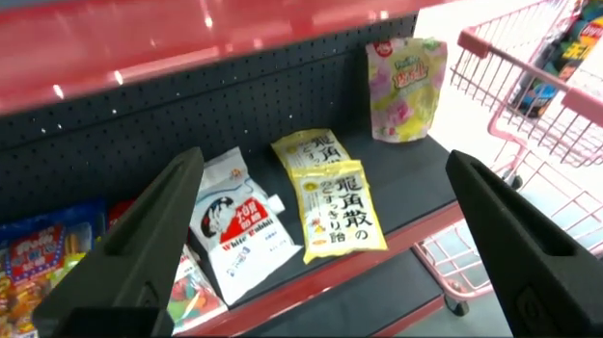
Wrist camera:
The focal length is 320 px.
depth from camera for pixel (x=395, y=221)
Roughly is fine. Spell it out. -> Fifty-three centimetres
Distance from pixel (x=330, y=274) to pixel (x=43, y=321)? Roughly is fine. Spell it out. -> Forty-six centimetres
I'd like the distance from the camera to pixel (x=330, y=274). Roughly is fine. Spell it out. -> Forty-nine centimetres
How far does pixel (x=9, y=127) lie from the point of view of this shot? Roughly is fine. Spell it out. -> Forty-three centimetres
